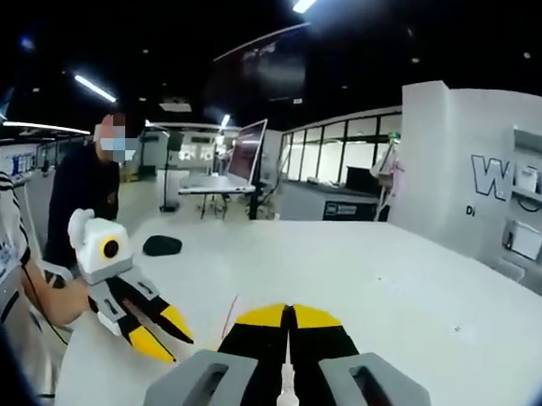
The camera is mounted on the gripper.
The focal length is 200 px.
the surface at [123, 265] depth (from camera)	0.193 m.
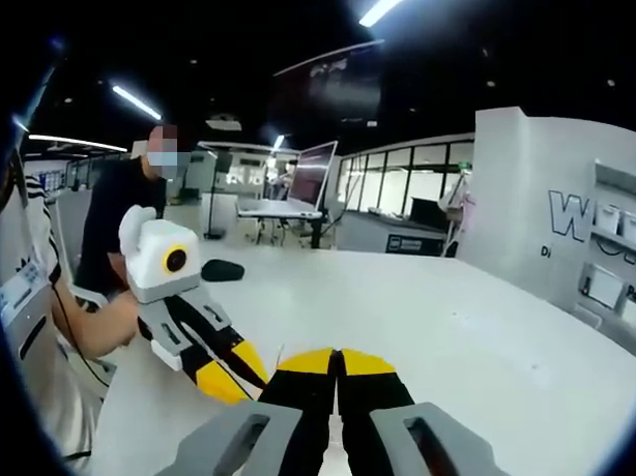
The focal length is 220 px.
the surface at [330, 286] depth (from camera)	0.493 m.
